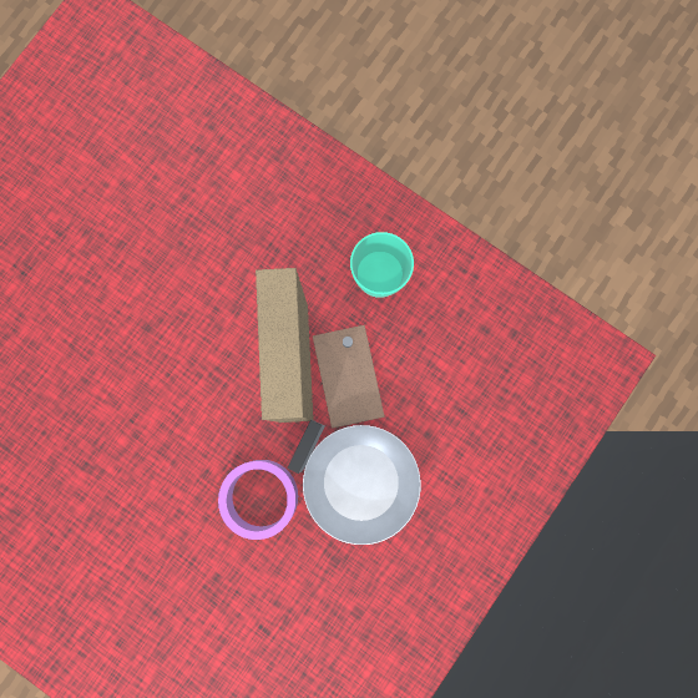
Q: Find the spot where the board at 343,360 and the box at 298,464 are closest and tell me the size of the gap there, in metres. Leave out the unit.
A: 0.008
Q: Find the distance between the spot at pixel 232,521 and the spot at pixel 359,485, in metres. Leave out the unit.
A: 0.169
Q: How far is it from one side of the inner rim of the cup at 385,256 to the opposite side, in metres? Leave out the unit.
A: 0.076
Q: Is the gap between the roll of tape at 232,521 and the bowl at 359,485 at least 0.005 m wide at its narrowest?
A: yes
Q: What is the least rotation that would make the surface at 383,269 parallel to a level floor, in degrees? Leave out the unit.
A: 0
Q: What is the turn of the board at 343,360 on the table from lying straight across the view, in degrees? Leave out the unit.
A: 78
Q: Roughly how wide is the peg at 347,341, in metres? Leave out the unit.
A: 0.013
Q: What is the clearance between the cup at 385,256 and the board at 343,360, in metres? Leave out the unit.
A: 0.040
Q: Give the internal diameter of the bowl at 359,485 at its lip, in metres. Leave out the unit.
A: 0.146
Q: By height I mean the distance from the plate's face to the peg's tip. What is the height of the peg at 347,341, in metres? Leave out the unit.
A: 0.014
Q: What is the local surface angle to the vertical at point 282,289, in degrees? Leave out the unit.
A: 90
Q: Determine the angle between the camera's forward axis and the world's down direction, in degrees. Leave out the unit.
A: 7
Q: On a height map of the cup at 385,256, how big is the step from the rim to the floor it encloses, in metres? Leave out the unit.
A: 0.059
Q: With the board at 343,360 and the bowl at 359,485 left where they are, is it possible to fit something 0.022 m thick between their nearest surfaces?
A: no
